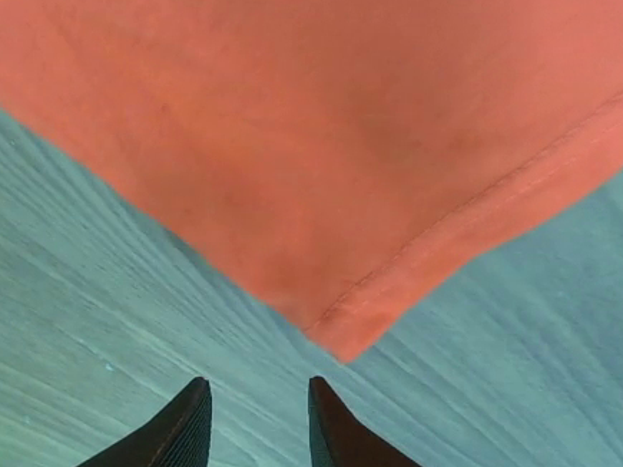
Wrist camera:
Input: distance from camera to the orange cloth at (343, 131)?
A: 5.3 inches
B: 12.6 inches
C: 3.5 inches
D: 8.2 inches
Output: A: 5.3 inches
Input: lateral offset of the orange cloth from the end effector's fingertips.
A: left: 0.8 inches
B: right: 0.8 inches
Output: B: right: 0.8 inches
